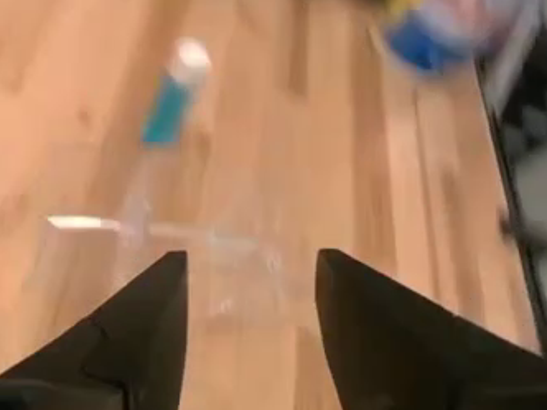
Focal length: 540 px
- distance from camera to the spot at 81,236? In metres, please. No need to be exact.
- 0.35 m.
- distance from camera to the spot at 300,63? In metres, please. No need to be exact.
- 0.54 m.
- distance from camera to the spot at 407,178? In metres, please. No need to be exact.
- 0.52 m.
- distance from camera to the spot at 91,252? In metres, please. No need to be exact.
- 0.34 m.
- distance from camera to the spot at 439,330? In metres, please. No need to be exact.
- 0.07 m.
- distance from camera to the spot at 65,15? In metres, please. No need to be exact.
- 0.43 m.
